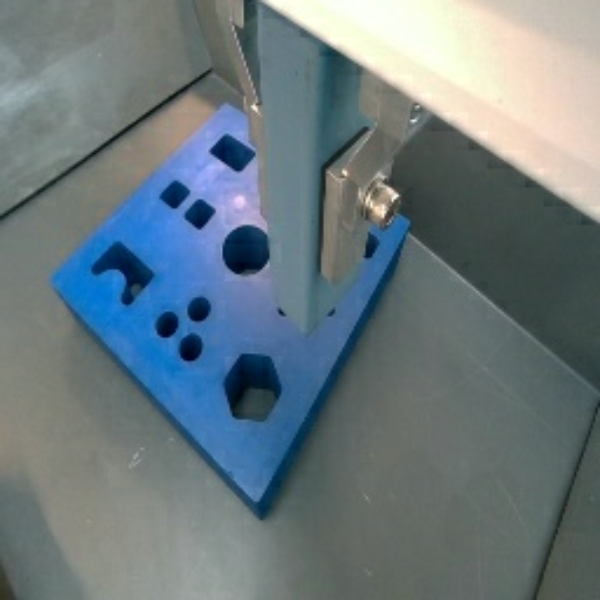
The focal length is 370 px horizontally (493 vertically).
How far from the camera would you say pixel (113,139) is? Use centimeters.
approximately 45.6 cm
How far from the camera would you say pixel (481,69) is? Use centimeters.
approximately 6.1 cm
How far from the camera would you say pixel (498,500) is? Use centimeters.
approximately 28.7 cm
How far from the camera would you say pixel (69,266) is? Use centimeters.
approximately 31.3 cm
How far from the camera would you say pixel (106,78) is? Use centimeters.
approximately 44.6 cm
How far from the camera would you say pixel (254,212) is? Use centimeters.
approximately 34.2 cm
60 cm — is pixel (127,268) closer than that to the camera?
yes
